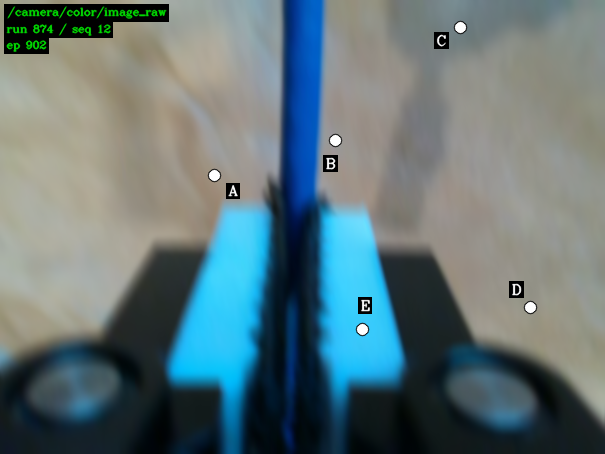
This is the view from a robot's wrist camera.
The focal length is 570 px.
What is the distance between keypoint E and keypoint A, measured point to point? 10.2 centimeters
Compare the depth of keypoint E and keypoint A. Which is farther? keypoint A
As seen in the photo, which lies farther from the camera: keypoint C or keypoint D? keypoint D
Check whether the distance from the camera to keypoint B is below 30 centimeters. yes
